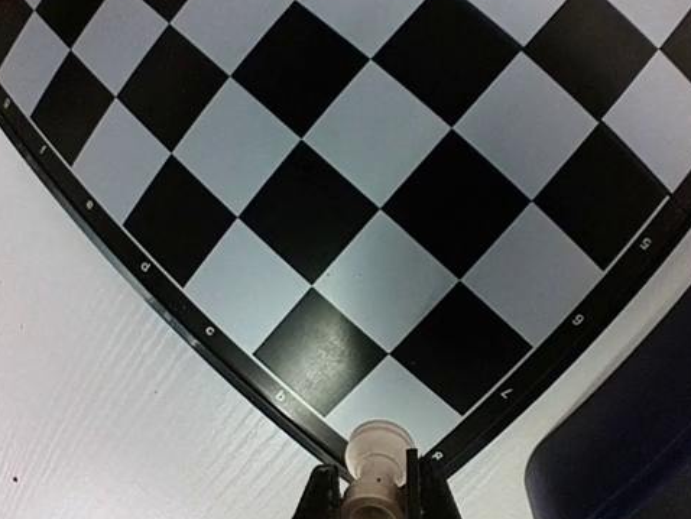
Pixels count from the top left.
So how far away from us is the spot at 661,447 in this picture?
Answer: 10.7 centimetres.
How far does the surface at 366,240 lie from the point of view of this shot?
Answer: 14.7 centimetres.
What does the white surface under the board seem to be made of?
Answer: White-painted wood or wood-effect laminate
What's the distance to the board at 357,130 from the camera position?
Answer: 14.2 centimetres.
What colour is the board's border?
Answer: The board's border is black.
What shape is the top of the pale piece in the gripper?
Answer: Rounded, like a ball
